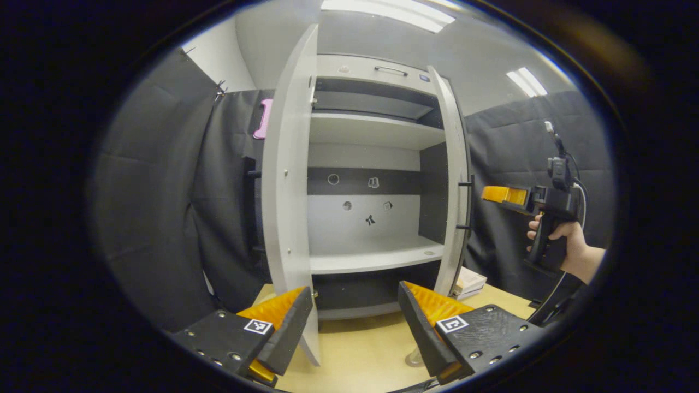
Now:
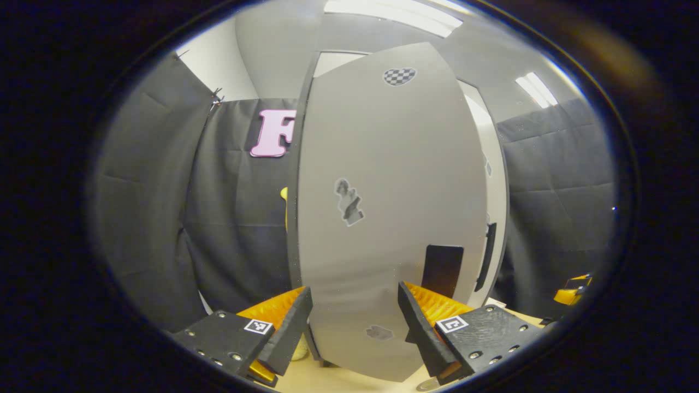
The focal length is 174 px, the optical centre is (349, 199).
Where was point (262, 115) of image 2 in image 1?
[263, 103]
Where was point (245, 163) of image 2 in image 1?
[249, 144]
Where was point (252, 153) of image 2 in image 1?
[255, 135]
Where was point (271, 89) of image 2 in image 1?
[270, 81]
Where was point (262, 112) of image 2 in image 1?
[263, 101]
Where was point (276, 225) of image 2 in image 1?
hidden
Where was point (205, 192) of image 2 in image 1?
[212, 172]
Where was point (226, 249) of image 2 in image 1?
[230, 220]
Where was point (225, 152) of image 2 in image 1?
[231, 136]
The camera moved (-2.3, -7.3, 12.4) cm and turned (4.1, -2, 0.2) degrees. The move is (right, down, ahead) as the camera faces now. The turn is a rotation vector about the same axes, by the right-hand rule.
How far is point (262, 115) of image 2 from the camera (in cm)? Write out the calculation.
Same point in image 1: (263, 103)
Lens distortion: too large to triangulate
Depth by eye ≈ 75.3 cm
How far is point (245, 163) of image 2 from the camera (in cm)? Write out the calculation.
Same point in image 1: (249, 144)
Lens distortion: too large to triangulate
Depth by eye ≈ 69.9 cm
